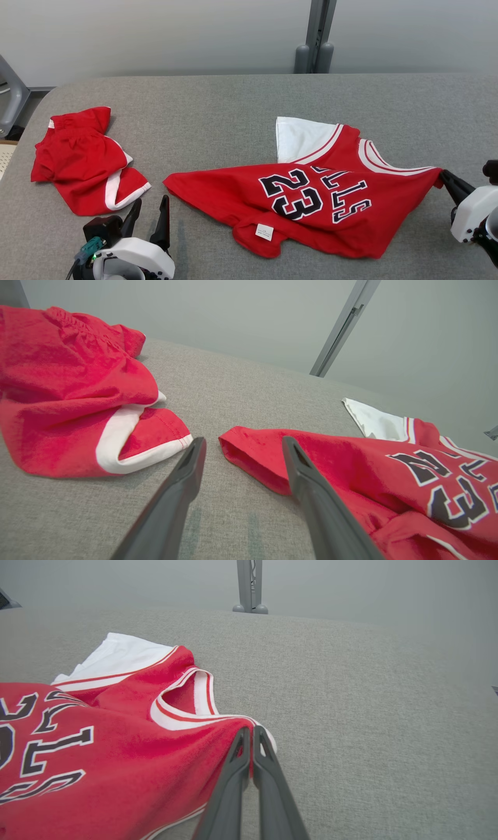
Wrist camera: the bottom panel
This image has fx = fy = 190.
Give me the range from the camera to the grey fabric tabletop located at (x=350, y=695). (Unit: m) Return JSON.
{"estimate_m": 0.220}
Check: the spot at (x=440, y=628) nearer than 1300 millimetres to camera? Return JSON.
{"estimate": true}
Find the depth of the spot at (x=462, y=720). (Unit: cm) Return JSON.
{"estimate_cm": 20.0}
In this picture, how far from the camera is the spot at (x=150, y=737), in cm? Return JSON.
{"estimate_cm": 13.5}
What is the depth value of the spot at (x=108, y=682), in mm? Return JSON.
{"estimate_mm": 208}
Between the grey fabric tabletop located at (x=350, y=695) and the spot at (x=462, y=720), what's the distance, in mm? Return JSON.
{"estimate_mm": 122}
